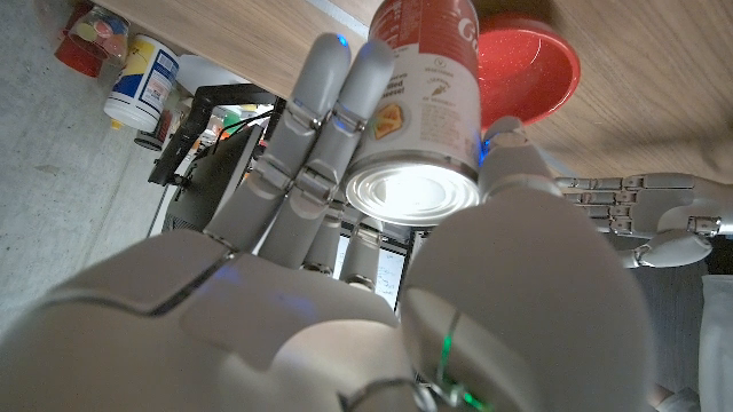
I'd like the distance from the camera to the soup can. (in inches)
4.0 inches

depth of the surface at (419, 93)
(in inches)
4.0 inches

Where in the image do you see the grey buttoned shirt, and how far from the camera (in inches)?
I don't see a grey buttoned shirt.

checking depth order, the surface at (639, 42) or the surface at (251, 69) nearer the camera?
the surface at (639, 42)

